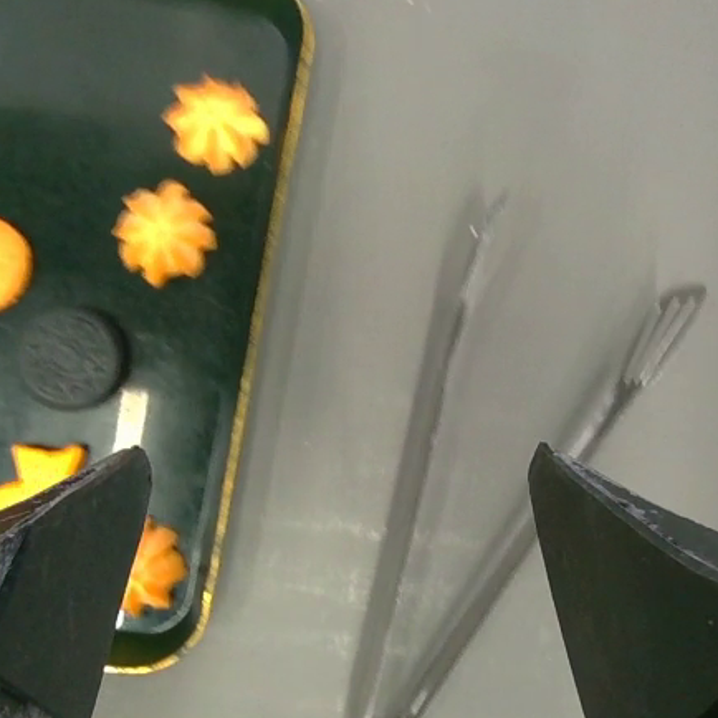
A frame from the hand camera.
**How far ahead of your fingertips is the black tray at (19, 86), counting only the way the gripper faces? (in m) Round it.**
0.21 m

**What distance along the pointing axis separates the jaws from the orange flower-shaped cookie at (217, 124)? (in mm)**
198 mm

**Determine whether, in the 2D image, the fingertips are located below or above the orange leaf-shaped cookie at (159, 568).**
Above

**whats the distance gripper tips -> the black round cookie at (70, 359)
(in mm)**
185 mm

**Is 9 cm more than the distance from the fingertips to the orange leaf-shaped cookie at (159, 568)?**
No

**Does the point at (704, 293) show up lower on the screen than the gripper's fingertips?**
No

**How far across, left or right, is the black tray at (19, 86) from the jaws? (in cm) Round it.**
15 cm to the left

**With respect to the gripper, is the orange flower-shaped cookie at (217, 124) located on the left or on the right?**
Left

